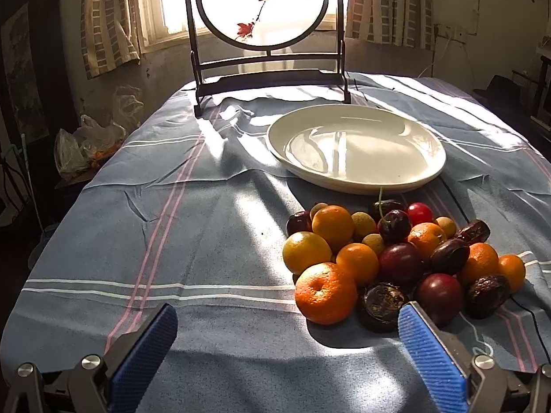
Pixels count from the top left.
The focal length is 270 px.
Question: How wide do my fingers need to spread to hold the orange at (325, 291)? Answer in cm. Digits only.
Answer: 4

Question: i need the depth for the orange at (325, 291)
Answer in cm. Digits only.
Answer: 18

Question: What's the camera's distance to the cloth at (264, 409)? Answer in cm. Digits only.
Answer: 14

